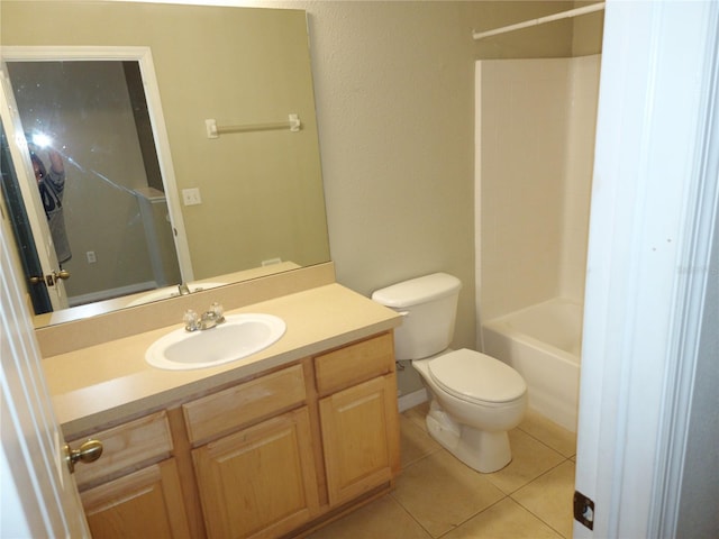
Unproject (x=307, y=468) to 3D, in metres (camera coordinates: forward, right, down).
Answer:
(1.70, -0.19, 0.71)

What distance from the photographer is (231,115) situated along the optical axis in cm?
183

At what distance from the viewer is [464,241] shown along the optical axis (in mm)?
2605

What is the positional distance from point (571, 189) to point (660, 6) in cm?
260

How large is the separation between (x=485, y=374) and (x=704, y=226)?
1.66m

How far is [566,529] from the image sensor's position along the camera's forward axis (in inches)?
71.7

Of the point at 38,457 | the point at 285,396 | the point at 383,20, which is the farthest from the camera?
the point at 383,20

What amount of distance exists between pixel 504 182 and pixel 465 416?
129 centimetres

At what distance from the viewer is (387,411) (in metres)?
1.87

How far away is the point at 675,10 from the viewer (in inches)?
19.4

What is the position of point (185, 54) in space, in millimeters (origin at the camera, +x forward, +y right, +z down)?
(1713, -619, -767)

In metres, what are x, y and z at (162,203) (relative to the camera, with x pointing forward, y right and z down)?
(1.76, -0.72, -0.24)

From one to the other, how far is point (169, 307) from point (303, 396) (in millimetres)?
629

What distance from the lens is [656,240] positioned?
548mm

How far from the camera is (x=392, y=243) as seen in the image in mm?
2357

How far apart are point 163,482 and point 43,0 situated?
4.91 ft

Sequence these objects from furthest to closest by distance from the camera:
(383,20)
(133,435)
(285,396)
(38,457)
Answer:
(383,20)
(285,396)
(133,435)
(38,457)

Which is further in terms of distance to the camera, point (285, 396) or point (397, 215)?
point (397, 215)

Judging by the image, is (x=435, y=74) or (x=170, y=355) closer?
(x=170, y=355)

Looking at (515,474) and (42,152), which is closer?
(42,152)

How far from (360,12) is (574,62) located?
4.62 ft

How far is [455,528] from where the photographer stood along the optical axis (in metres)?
1.86

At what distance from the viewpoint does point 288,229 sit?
2.05m
